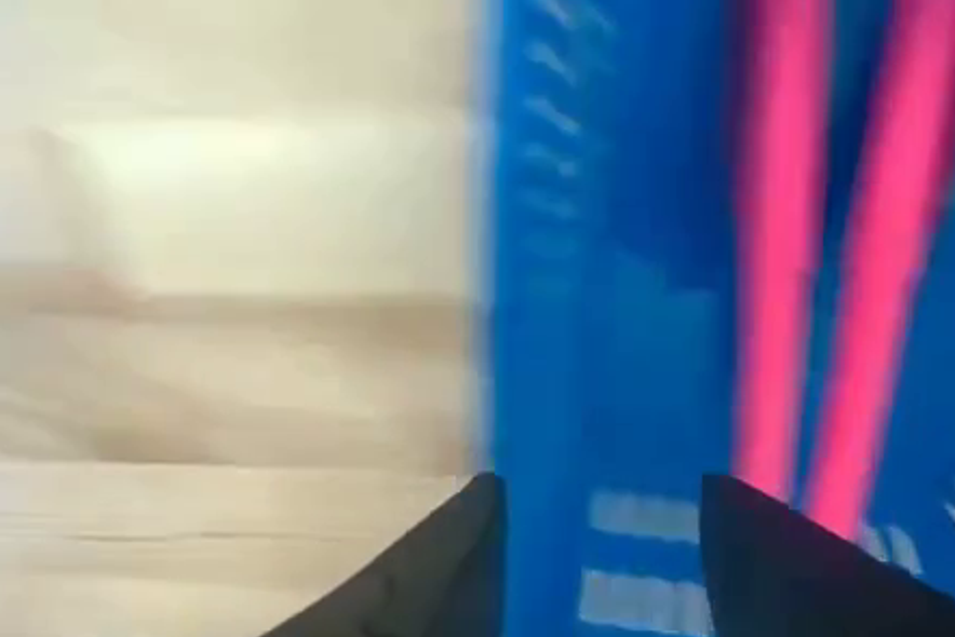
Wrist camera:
Prompt: How far do the fingertips need to slide left or right to match up with the blue tray @ (610, 316)?
Response: 0.6 cm to the right

Prompt: What is the depth gap between the gripper fingertips and the blue tray @ (610, 316), along the approach direction only?
Options: 6.2 cm | 10.4 cm
Response: 6.2 cm

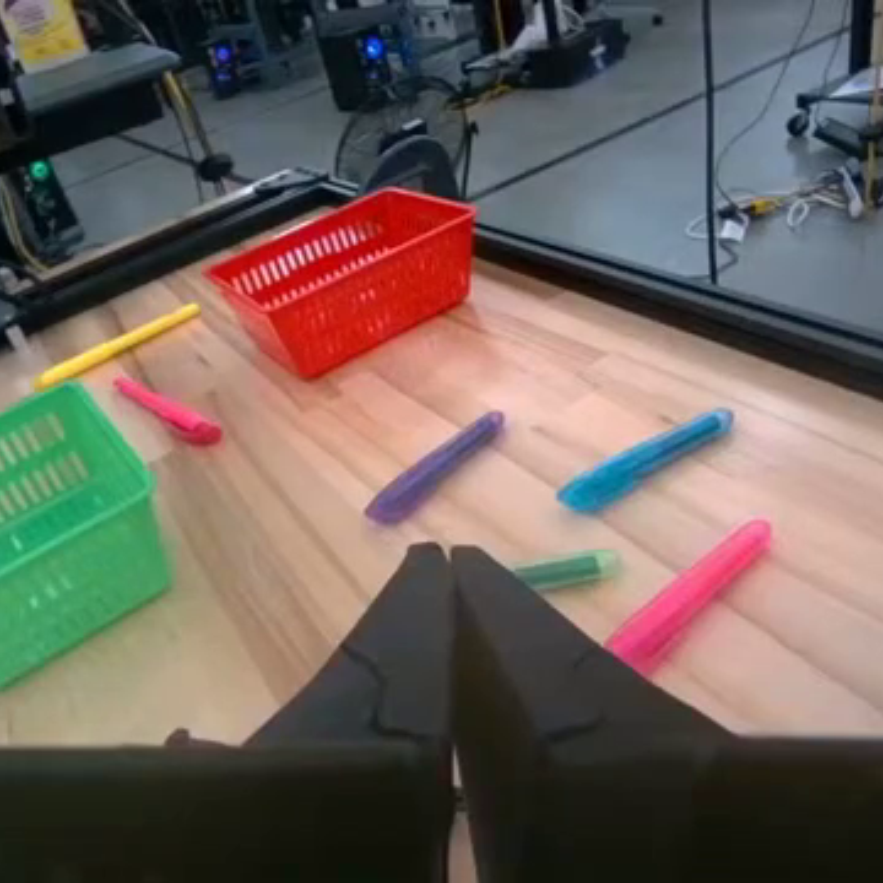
Prompt: What is the depth gap between the gripper fingertips and the purple marker @ (432, 462), along the approach direction only?
Options: 24.8 cm | 9.9 cm | 15.7 cm
Response: 24.8 cm

